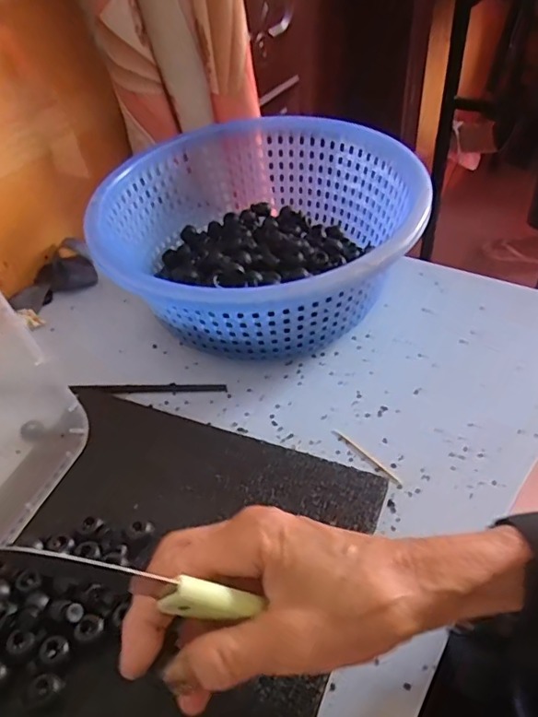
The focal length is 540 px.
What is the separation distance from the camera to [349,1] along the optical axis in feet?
4.22

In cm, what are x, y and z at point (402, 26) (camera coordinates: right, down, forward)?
(33.1, -82.5, 135.1)

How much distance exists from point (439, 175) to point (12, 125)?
1487mm

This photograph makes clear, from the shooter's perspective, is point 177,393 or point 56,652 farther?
point 177,393

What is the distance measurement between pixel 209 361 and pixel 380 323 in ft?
0.50

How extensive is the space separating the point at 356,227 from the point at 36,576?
1.353 ft

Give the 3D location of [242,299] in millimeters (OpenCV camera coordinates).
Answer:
(-18, -40, 367)

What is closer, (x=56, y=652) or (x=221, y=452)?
(x=56, y=652)

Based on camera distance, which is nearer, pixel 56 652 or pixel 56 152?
pixel 56 652

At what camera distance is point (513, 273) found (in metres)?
1.83

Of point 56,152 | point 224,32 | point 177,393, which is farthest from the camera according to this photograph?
point 56,152

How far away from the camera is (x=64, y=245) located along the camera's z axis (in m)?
0.56

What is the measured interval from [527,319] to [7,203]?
492 millimetres

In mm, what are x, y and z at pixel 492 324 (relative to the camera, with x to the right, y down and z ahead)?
(190, -29, 461)

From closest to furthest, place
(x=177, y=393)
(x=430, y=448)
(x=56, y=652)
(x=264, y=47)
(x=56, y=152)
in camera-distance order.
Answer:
(x=56, y=652) → (x=430, y=448) → (x=177, y=393) → (x=56, y=152) → (x=264, y=47)

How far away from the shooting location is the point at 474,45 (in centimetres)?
141.4

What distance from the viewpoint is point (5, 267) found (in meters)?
0.53

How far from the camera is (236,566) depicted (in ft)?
0.75

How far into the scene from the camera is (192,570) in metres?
0.23

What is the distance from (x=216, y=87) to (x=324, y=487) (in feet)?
1.36

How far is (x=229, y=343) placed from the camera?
42.3 cm

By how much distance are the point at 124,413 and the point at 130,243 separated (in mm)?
170

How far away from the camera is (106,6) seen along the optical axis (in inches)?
18.41
